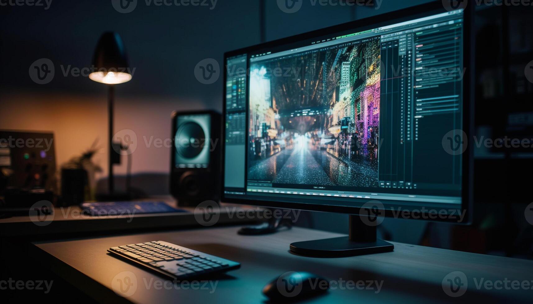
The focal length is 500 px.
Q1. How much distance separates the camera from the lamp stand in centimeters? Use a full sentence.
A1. From the lens, the lamp stand is about 164 centimeters away.

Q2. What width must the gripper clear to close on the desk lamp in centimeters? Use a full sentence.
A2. The physical width of the desk lamp comes out to 11 centimeters.

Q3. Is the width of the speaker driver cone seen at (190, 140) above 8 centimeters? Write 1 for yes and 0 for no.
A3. 1

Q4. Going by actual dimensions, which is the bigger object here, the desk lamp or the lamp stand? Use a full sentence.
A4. Looking at the desk lamp and the lamp stand, the one that is larger in reality is the desk lamp.

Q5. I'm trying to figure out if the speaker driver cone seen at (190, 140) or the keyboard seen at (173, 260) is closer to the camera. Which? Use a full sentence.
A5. Of the speaker driver cone seen at (190, 140) and the keyboard seen at (173, 260), the one in front from the camera's view is the keyboard.

